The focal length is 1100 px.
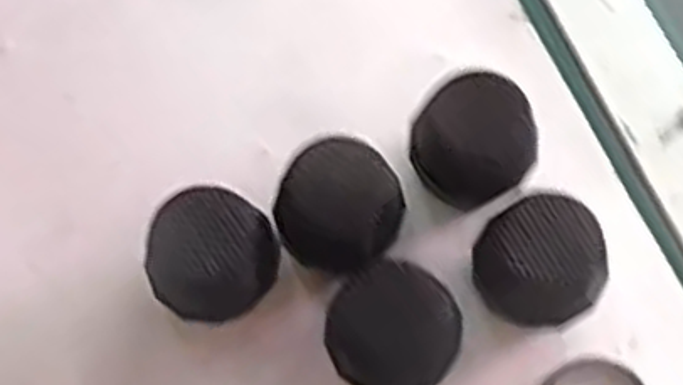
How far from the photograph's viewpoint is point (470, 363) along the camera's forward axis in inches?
16.82

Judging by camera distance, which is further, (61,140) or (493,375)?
(61,140)

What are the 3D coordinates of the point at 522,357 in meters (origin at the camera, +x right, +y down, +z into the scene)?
(0.069, 0.063, 0.424)

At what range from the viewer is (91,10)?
0.485 metres

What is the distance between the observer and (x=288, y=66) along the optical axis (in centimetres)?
46.7

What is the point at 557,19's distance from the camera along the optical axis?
18.53 inches

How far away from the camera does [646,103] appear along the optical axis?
45.8 centimetres

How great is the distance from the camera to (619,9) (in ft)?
1.557

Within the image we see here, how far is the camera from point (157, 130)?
0.464 m

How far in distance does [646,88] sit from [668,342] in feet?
0.352

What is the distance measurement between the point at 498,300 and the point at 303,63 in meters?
0.132

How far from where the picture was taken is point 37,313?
0.445 metres

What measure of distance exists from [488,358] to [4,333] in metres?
0.192

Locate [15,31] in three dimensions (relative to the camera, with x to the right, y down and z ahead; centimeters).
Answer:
(-14.4, -7.1, 48.6)

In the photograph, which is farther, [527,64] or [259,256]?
[527,64]

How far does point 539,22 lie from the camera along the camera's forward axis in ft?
1.544

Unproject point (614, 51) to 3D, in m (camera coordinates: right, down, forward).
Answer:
(0.116, -0.060, 0.467)

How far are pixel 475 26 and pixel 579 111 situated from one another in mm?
57

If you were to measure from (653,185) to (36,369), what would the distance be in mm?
258

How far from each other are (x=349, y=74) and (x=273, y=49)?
3.5 cm

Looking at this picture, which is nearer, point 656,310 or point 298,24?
point 656,310
